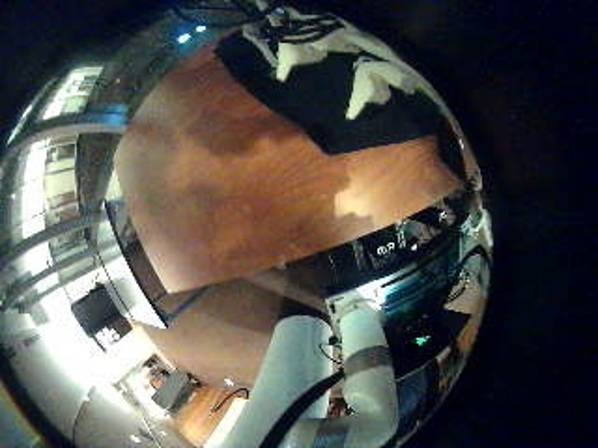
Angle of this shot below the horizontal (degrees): 80 deg
